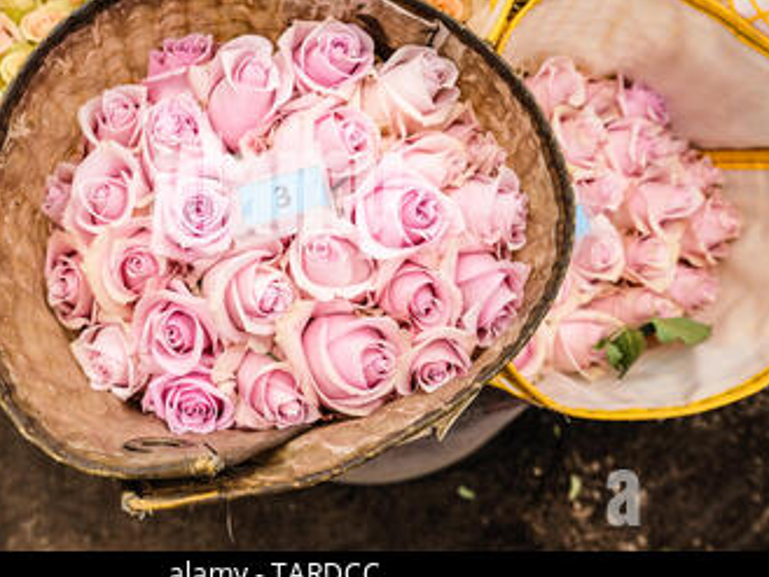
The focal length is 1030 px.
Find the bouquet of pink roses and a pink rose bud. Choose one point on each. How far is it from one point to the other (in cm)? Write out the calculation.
Bouquet of pink roses: at (281, 232), depth ≈ 49.9 cm
Pink rose bud: at (342, 356), depth ≈ 48.5 cm
Offset across the image ≈ 6.5 cm
Depth offset = 49.9 - 48.5 = 1.4 cm
Straight-line distance = sqrt(offset across the image^2 + depth offset^2) = sqrt(6.5^2 + 1.4^2) = 6.6 cm
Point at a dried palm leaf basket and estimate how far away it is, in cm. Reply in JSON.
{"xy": [52, 141], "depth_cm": 53.5}
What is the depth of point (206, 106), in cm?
54.0
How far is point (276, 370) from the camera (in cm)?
50.1
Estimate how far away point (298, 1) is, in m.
0.52
